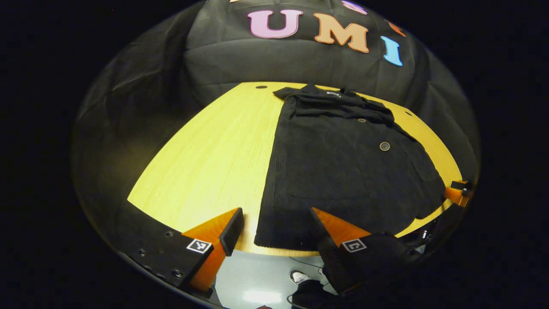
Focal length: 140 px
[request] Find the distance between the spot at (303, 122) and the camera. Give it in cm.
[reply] Somewhere near 27.0 cm.
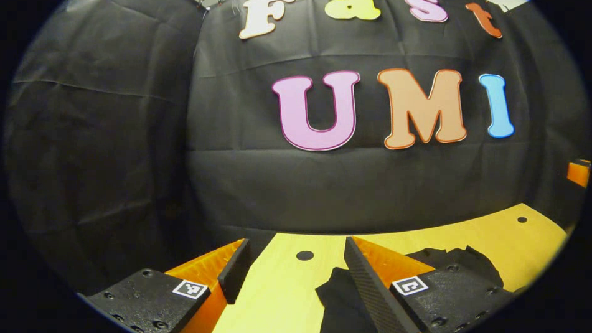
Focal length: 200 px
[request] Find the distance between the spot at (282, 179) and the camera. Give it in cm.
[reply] Somewhere near 67.3 cm.
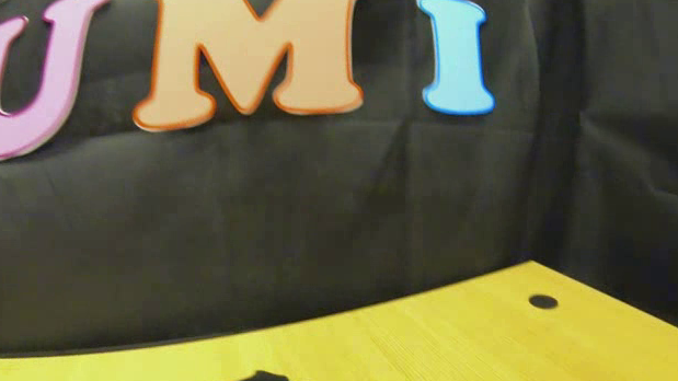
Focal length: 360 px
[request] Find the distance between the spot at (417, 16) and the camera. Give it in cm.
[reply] Somewhere near 51.7 cm.
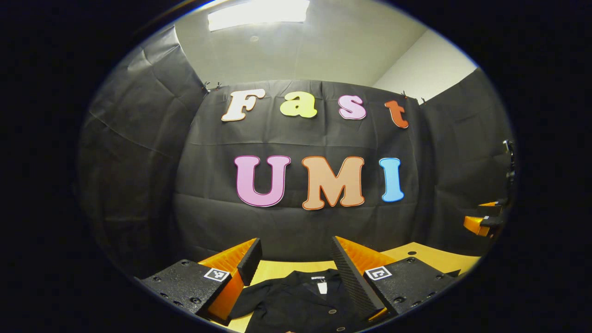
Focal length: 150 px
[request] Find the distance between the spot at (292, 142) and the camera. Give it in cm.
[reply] Somewhere near 76.9 cm.
